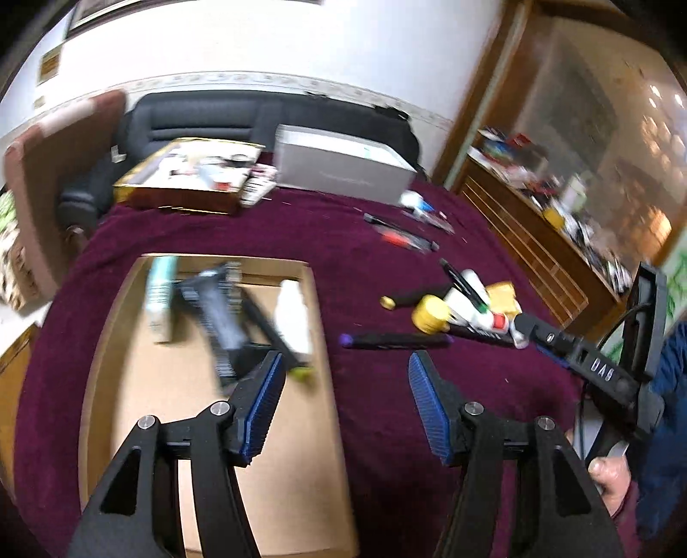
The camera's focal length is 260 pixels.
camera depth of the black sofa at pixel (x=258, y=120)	113.1 centimetres
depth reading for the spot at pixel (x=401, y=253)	43.6 centimetres
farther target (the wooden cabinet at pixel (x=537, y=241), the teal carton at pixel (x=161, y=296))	the wooden cabinet
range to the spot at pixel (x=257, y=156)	51.7 centimetres
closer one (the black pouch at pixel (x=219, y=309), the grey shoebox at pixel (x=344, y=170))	the black pouch
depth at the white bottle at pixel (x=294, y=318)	25.3 centimetres
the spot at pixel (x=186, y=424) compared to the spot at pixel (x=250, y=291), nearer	the spot at pixel (x=186, y=424)
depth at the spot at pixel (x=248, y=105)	107.9 centimetres
